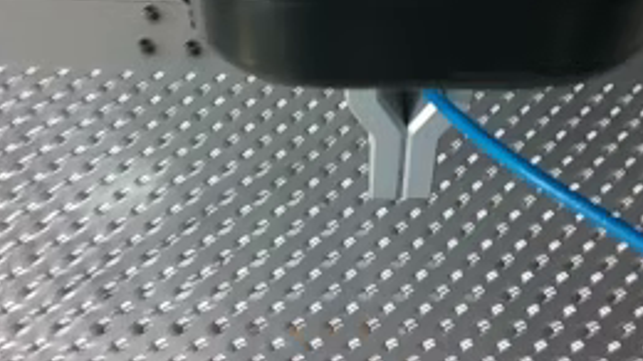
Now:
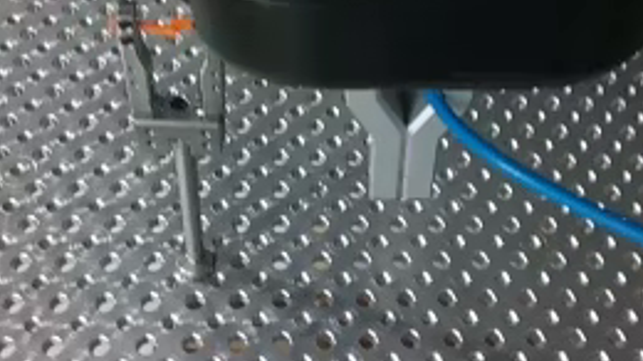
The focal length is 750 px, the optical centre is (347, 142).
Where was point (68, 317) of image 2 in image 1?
out of view
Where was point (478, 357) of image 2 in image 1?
out of view
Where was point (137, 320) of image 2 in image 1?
out of view
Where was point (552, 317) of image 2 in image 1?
out of view
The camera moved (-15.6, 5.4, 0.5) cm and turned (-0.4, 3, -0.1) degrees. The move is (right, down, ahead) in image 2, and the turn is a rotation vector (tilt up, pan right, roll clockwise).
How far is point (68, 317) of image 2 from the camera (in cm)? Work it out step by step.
Same point in image 1: out of view, so can't triangulate
Depth by eye ≈ 34.0 cm
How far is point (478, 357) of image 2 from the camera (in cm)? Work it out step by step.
Same point in image 1: out of view, so can't triangulate
Depth by eye ≈ 35.3 cm
